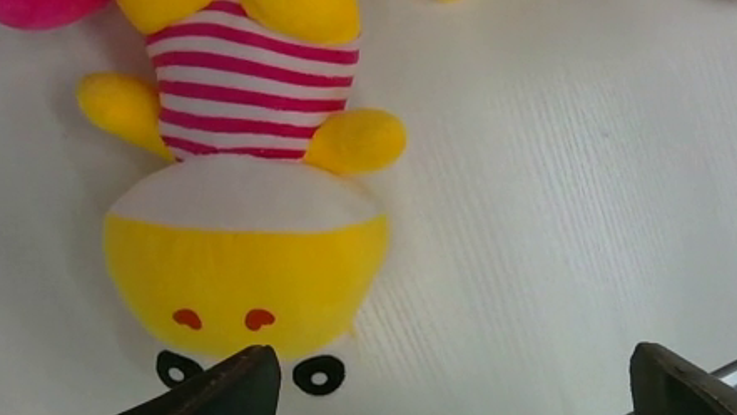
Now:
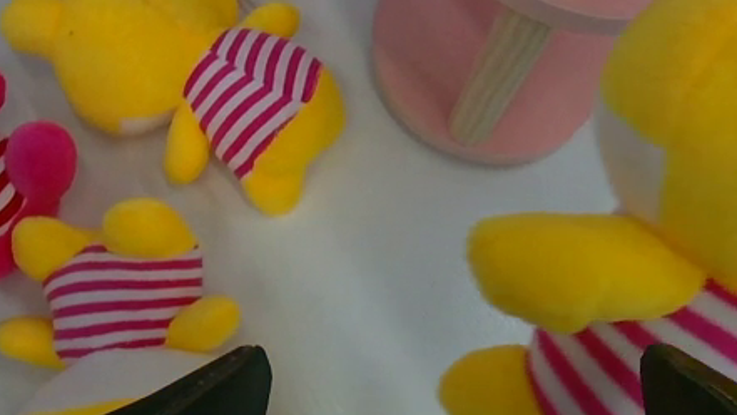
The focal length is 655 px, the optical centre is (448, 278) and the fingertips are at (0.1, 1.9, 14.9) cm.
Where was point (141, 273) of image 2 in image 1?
[289, 60]
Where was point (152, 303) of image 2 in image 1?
[300, 104]
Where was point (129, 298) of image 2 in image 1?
[270, 92]
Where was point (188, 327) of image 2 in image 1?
[337, 144]
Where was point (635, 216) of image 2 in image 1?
out of view
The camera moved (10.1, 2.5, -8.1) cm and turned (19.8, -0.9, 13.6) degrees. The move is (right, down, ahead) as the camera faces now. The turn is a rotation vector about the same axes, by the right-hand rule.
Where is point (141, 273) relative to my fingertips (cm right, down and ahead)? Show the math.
In image 1: (289, 60)
Lens distortion: small
Without the rotation = (289, 60) rotated by (-19.8, 0.9, -13.6) degrees = (288, 332)
Parallax in x = 288 - 141 = 147 px
Pixels from centre = 288 - 448 = -160 px
Depth = (focal length * move right - pixels from centre * move ahead) / parallax = (655 * 10.1 - (-160) * (-8.1)) / 147 = (6615.5 - 1296) / 147 = 5319.5 / 147 = 36.2 cm
Right of the camera = (x - centre x) * depth / focal length = (141 - 448) * 36.2 / 655 = -17.0 cm
Down from the camera = (y - centre y) * depth / focal length = (273 - 278) * 36.2 / 655 = -0.3 cm
From the fingertips = (right, down, depth) - fingertips = (-17.0, -0.3, 36.2) - (0.1, 1.9, 14.9) = (-17.1, -2.2, 21.3) cm
Between the fingers? no
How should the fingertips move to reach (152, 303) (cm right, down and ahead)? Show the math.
In image 1: (300, 104)
Lens distortion: small
Without the rotation = (300, 104) rotated by (-19.8, 0.9, -13.6) degrees = (305, 370)
Parallax in x = 305 - 152 = 153 px
Pixels from centre = 305 - 448 = -143 px
Depth = (focal length * move right - pixels from centre * move ahead) / parallax = (655 * 10.1 - (-143) * (-8.1)) / 153 = (6615.5 - 1158.3) / 153 = 5457.2 / 153 = 35.7 cm
Right of the camera = (x - centre x) * depth / focal length = (152 - 448) * 35.7 / 655 = -16.1 cm
Down from the camera = (y - centre y) * depth / focal length = (303 - 278) * 35.7 / 655 = 1.4 cm
From the fingertips = (right, down, depth) - fingertips = (-16.1, 1.4, 35.7) - (0.1, 1.9, 14.9) = (-16.2, -0.5, 20.8) cm
Between the fingers? no
